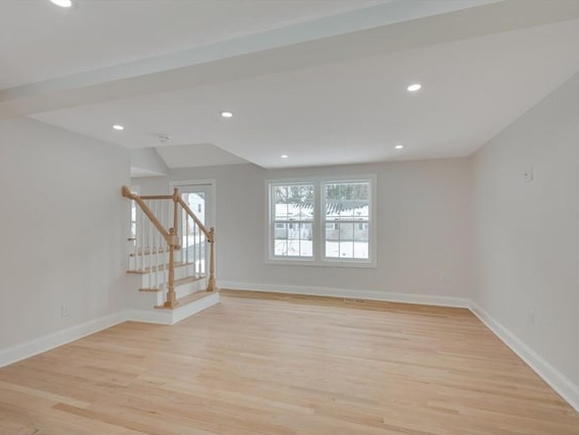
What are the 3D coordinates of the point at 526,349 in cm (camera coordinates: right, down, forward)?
(221, 123, 275)

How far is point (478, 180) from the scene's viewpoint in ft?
13.7

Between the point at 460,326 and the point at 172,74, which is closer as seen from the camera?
the point at 172,74

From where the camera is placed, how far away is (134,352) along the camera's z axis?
2.94 metres

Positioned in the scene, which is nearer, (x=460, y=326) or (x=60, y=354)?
(x=60, y=354)

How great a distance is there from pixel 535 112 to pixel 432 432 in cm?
269

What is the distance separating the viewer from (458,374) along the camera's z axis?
2508 millimetres

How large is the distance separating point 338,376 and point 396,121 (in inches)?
96.7

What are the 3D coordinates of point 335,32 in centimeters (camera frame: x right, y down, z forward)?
(22, -90, 143)

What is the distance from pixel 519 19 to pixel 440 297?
426cm

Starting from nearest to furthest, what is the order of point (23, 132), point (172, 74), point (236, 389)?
point (172, 74)
point (236, 389)
point (23, 132)

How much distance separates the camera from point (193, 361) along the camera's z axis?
9.05ft

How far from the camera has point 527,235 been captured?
277cm

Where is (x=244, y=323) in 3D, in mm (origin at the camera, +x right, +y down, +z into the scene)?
(-582, 1372, 3816)

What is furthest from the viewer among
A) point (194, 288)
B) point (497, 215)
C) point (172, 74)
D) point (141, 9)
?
point (194, 288)

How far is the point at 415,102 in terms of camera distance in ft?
8.21

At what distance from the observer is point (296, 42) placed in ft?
4.90

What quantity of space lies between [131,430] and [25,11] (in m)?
2.35

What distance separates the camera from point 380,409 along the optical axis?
2042 millimetres

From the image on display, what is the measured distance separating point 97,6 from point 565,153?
3100mm

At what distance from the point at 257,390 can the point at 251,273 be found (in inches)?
137

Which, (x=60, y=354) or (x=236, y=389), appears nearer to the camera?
(x=236, y=389)

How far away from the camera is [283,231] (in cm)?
563
